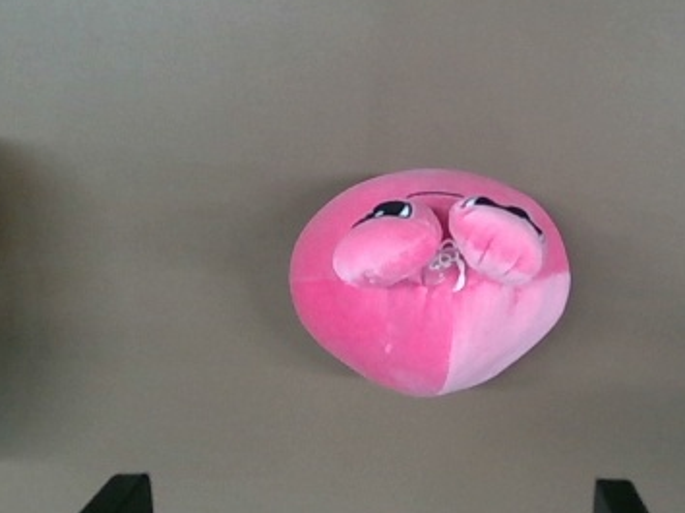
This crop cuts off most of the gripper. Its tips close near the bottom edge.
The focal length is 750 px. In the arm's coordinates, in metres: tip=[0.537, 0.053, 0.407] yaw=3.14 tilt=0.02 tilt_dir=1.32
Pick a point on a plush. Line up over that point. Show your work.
Plush: pixel (432, 275)
Spot straight below the gripper: (407, 282)
Offset right in the picture ≈ 0.013 m
Offset up in the picture ≈ -0.001 m
Picture right, in the arm's axes = (cos(yaw), sin(yaw)) = (cos(3.14), sin(3.14)) = (-1.000, 0.002)
Picture up, in the arm's axes = (-sin(yaw), cos(yaw)) = (-0.002, -1.000)
Move = offset right × picture right + offset up × picture up = 0.013 × (-1.000, 0.002) + (-0.001) × (-0.002, -1.000) = (-0.013, 0.001) m
Target = tip + move = (0.537, 0.053) + (-0.013, 0.001) = (0.524, 0.054) m
Length of the move = √((-0.013)² + 0.001²) = 0.013 m
Lined up already (within 0.02 m)? 0.013 < 0.02, so yes
